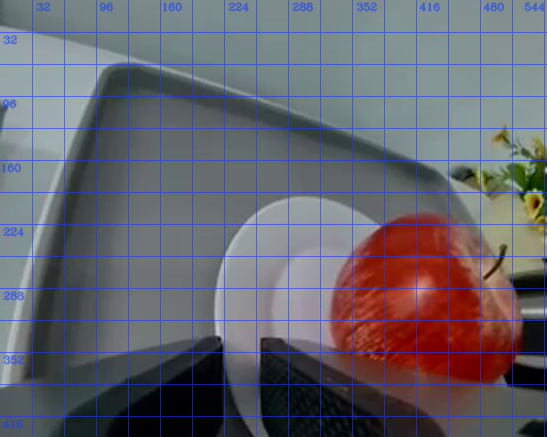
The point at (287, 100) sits 0.453 metres from the camera.
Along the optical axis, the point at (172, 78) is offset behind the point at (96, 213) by 0.069 metres.
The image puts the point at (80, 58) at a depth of 0.195 metres.
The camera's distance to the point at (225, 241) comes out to 0.154 metres.
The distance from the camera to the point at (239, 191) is 0.179 metres.
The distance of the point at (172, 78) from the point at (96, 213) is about 0.120 metres.
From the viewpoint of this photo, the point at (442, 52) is 0.454 metres away.
